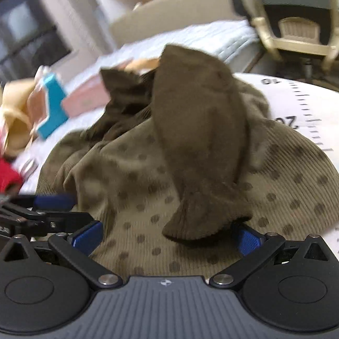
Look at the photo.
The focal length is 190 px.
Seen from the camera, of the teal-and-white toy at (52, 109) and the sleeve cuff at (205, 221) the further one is the teal-and-white toy.
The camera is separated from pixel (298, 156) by 6.0in.
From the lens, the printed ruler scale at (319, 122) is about 6.9in away.
